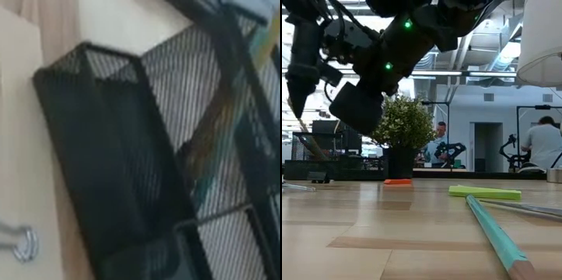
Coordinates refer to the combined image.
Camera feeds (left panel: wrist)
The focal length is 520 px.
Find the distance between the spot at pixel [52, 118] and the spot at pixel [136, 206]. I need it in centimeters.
6.7cm

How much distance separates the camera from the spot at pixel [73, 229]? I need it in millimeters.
267mm

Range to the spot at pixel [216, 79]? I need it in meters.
0.290m

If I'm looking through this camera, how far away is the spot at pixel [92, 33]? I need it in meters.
0.353m

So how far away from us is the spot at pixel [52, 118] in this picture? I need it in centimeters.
28.0cm

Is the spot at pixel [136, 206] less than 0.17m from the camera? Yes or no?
no

